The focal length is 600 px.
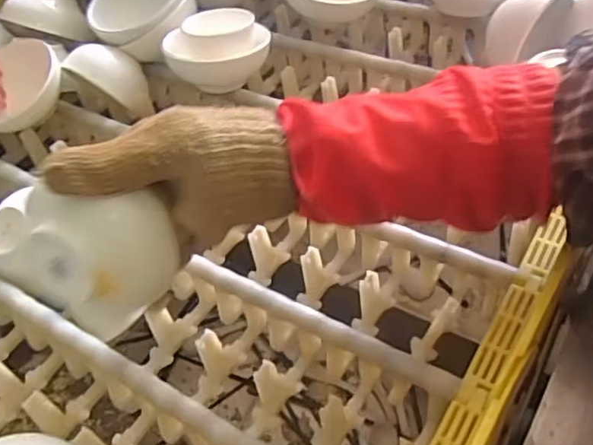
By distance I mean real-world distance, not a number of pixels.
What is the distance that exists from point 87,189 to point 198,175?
0.067 m

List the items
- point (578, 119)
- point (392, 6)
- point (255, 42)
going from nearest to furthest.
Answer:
point (578, 119) → point (255, 42) → point (392, 6)

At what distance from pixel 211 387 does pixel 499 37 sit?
1.397ft

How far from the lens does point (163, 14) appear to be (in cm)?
65.8

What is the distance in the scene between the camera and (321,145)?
0.367m

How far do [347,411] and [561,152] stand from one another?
233 millimetres

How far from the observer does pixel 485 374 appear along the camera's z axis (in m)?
0.394

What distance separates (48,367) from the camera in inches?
20.14

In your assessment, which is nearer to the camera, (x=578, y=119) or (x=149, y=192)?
(x=578, y=119)

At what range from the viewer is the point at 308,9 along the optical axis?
2.154ft

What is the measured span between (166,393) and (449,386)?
19.5 cm

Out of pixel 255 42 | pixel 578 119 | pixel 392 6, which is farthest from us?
pixel 392 6

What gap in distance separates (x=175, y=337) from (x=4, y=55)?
423mm

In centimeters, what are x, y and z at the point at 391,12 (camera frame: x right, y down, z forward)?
(11.4, -25.2, 70.6)

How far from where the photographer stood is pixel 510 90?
14.44 inches

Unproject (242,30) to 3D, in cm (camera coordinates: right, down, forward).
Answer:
(-5.5, -20.1, 61.7)

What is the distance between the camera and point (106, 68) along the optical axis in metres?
0.649

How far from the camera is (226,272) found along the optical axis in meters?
0.482

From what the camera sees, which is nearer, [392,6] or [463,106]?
[463,106]

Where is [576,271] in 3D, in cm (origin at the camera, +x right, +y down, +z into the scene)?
(17.8, 3.1, 37.7)

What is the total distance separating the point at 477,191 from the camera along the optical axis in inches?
14.94

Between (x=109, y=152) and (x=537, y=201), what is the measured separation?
273 millimetres

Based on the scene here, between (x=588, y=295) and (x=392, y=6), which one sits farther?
(x=392, y=6)
